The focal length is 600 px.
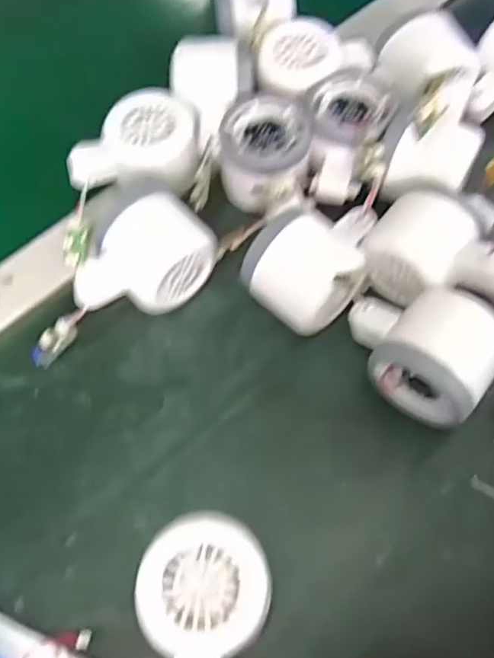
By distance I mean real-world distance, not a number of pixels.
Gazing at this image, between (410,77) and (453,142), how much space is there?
6.7cm

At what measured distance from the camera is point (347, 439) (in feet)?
1.12

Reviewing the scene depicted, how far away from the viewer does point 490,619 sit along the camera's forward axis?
300 millimetres

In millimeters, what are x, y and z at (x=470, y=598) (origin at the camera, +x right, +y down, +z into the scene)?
(112, 135, 305)

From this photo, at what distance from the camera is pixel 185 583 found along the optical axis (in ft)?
0.88

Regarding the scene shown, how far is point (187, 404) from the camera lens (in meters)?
0.36

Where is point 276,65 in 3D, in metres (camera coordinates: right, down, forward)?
(0.020, -0.177, 0.402)

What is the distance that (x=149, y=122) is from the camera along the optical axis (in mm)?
382

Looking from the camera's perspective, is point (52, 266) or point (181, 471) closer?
point (181, 471)

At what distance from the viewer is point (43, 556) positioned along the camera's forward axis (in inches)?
12.84

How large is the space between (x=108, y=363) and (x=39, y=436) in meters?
0.06

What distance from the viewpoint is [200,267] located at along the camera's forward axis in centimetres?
37.1

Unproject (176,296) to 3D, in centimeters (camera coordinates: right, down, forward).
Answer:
(-4.3, -2.0, 36.9)

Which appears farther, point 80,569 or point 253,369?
point 253,369

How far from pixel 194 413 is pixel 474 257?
181 mm

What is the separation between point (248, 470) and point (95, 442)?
0.297 feet

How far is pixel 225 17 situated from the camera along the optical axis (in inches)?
17.13

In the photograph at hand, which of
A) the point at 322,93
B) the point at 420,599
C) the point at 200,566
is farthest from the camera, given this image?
the point at 322,93

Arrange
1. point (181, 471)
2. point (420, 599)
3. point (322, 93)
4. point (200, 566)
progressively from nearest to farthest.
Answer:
1. point (200, 566)
2. point (420, 599)
3. point (181, 471)
4. point (322, 93)

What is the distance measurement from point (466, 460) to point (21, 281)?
0.977 ft

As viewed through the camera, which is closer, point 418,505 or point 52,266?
point 418,505

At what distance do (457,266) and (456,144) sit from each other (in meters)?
0.09

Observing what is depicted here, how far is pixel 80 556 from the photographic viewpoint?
326 mm
